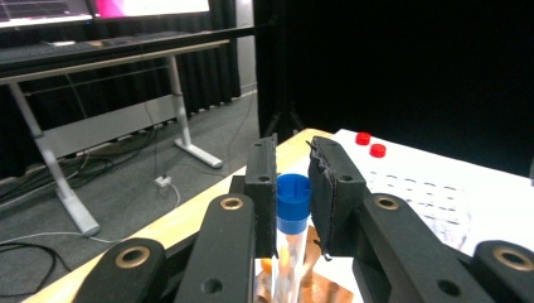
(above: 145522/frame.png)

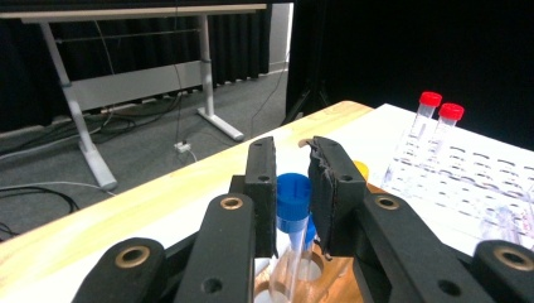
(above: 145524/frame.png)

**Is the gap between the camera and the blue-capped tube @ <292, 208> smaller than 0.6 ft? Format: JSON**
{"answer": true}

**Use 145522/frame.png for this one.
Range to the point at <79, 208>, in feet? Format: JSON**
{"answer_ft": 4.4}

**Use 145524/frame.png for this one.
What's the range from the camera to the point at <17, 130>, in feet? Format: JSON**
{"answer_ft": 5.4}

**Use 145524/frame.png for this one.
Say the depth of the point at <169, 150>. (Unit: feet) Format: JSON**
{"answer_ft": 5.1}

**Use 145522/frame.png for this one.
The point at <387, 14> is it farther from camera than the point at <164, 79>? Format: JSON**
{"answer": false}

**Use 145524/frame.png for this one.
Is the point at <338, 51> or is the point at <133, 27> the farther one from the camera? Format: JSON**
{"answer": "point at <133, 27>"}

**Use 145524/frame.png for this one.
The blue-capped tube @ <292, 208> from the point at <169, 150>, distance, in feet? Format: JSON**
{"answer_ft": 5.1}

